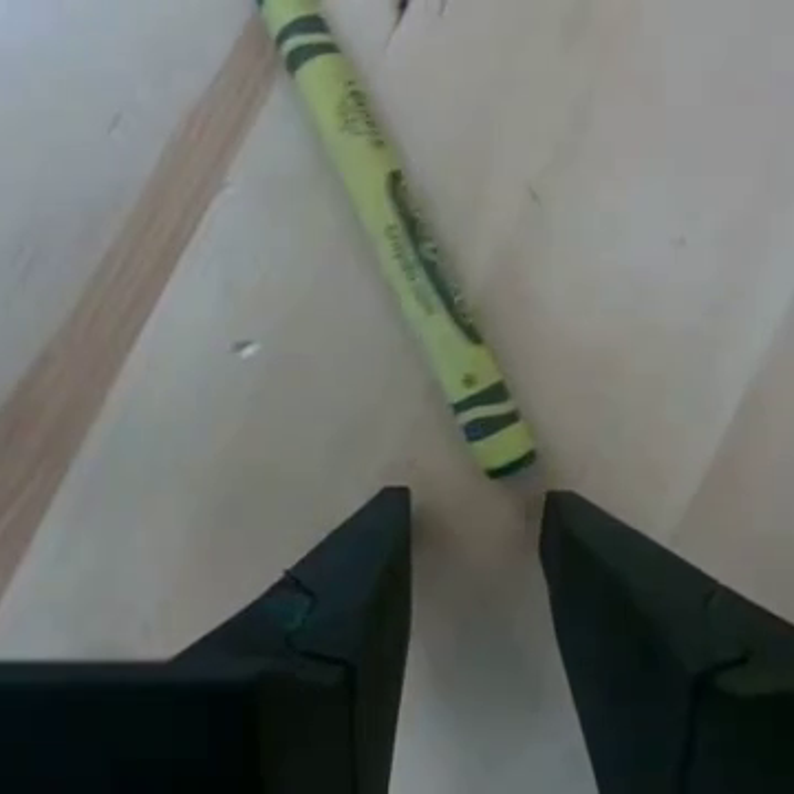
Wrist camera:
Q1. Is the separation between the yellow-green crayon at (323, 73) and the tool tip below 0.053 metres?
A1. No.

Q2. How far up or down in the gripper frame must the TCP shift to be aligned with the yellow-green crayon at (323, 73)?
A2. Up 0.065 metres.

